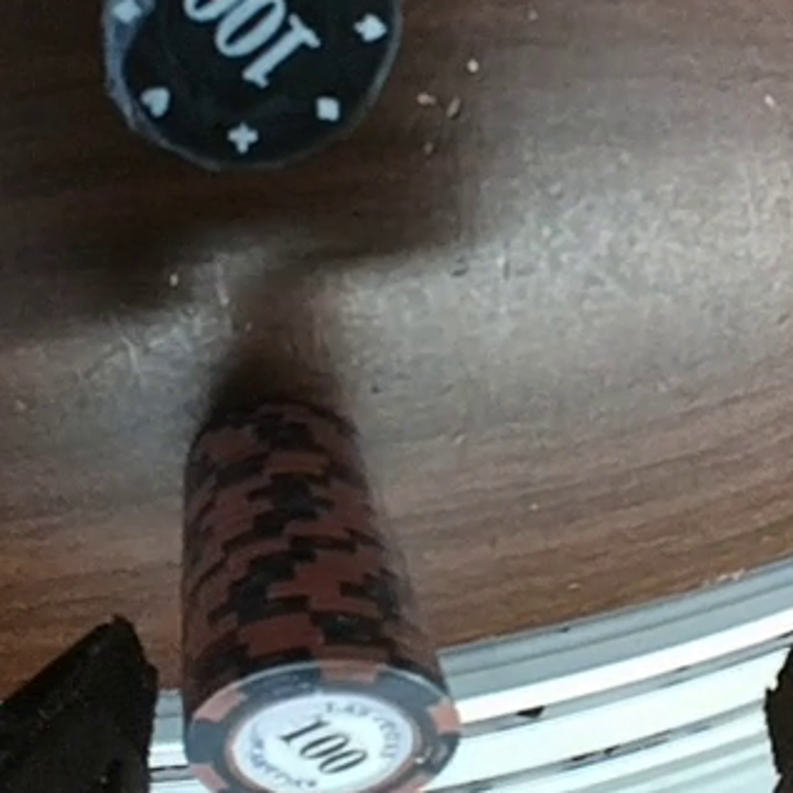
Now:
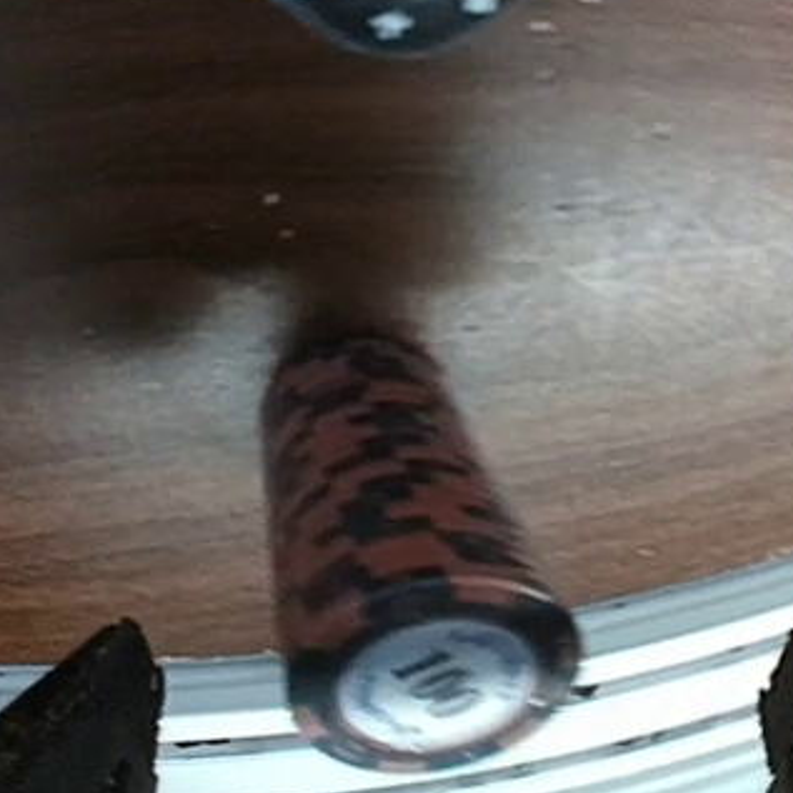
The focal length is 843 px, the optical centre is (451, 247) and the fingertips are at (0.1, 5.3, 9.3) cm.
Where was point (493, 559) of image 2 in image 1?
[362, 639]
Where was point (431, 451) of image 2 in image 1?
[320, 526]
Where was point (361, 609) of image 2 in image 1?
[240, 685]
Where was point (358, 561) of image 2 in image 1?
[239, 640]
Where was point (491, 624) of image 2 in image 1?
[362, 697]
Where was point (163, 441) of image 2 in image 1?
[101, 501]
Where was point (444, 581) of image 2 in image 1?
[310, 664]
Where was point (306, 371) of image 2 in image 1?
[219, 439]
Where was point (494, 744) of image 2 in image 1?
out of view
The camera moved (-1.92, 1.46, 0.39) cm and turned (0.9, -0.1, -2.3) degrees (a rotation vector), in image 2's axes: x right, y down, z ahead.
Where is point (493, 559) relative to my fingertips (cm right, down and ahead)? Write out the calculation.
Same point in image 1: (362, 639)
Lens distortion: too large to triangulate
Depth ≈ 9.9 cm
Right of the camera ≈ 0.5 cm
Down from the camera ≈ 3.9 cm
Offset = (right, down, depth) - fingertips = (0.5, 3.9, 9.9) - (0.1, 5.3, 9.3) = (0.4, -1.4, 0.6) cm
Between the fingers? maybe
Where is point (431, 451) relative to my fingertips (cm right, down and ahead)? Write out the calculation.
Same point in image 1: (320, 526)
Lens distortion: small
Without the rotation = (320, 526) rotated by (-0.9, 0.1, 2.3) degrees = (309, 535)
Shift in x = 309 - 431 = -122 px
Pixels from centre = 309 - 451 = -142 px
Depth = (focal length × move right - pixels from centre × move ahead) / shift = (843 × (-1.92) - (-142) × 0.39) / (-122) = (-1618.56 - (-55.38)) / (-122) = -1563.18 / (-122) = 12.8 cm
Right of the camera = (x - centre x) × depth / focal length = (431 - 451) × 12.8 / 843 = -0.3 cm
Down from the camera = (y - centre y) × depth / focal length = (451 - 247) × 12.8 / 843 = 3.1 cm
Offset = (right, down, depth) - fingertips = (-0.3, 3.1, 12.8) - (0.1, 5.3, 9.3) = (-0.4, -2.2, 3.5) cm
Between the fingers? no
